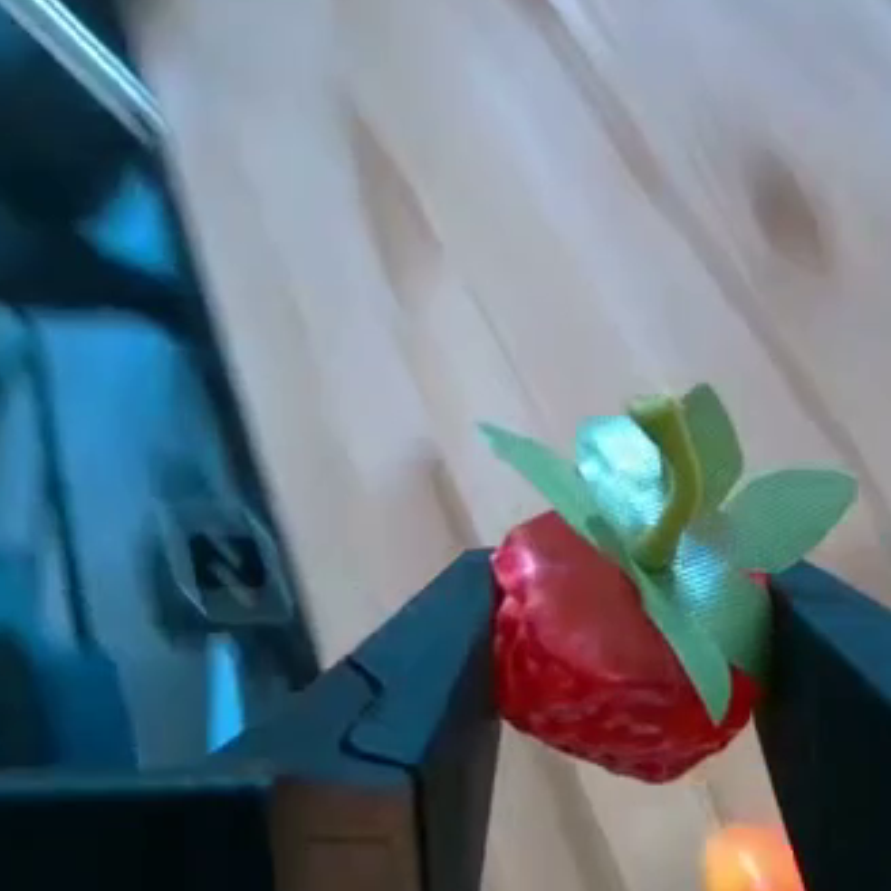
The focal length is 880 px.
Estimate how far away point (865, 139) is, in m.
0.265
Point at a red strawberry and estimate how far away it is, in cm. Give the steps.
Position in the image: (596, 694)
Endpoints: (498, 589), (702, 760)
Size in the image = sqrt((702 - 498)^2 + (760 - 589)^2) = 266 px
Physical size ≈ 2.8 cm
Depth = focal length * physical size / size in the image = 880 * 2.8 / 266 = 9.3 cm
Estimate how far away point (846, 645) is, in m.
0.076
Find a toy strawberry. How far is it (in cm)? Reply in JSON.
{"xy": [631, 585], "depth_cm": 9.5}
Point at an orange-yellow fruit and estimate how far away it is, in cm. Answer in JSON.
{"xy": [753, 851], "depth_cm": 22.9}
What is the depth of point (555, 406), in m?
0.313
